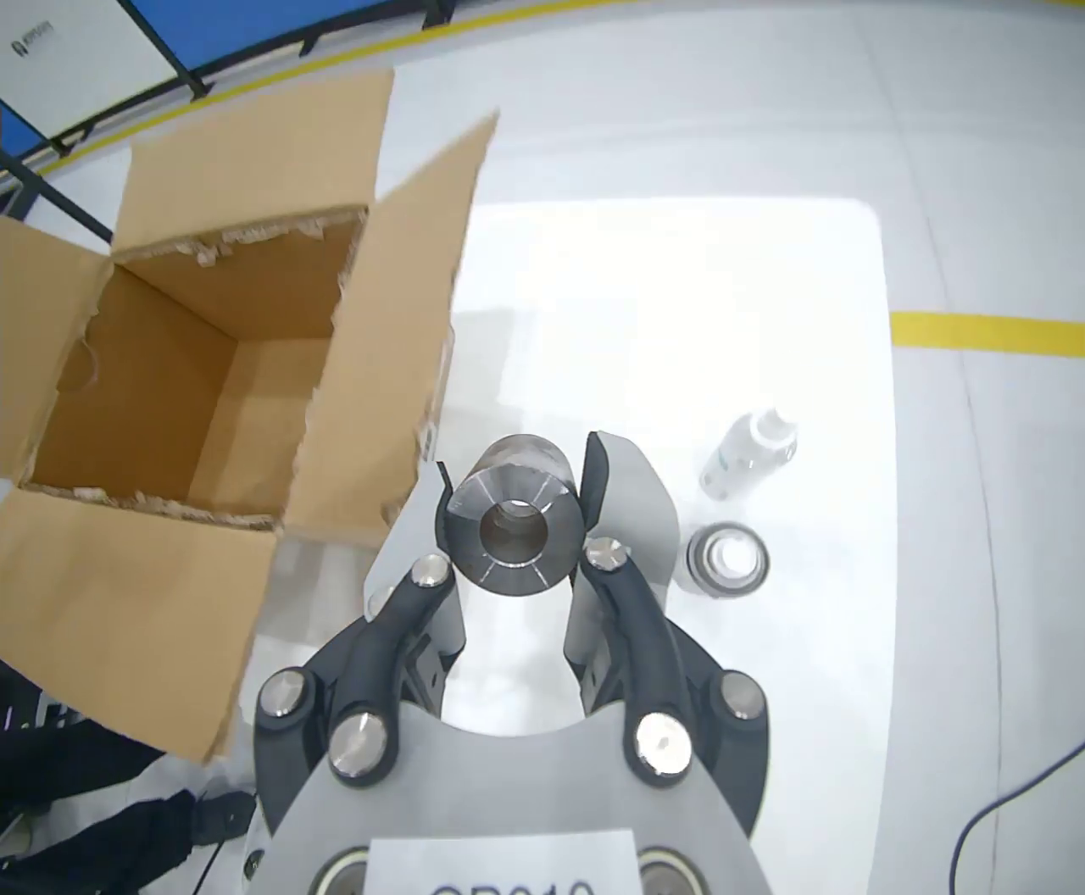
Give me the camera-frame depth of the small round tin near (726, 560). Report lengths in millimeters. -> about 224 millimeters
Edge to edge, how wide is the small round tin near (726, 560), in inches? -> about 1.7 inches
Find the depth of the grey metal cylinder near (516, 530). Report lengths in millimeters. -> about 104 millimeters
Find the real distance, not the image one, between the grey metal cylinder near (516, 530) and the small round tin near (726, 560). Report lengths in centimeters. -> about 16.8 centimeters
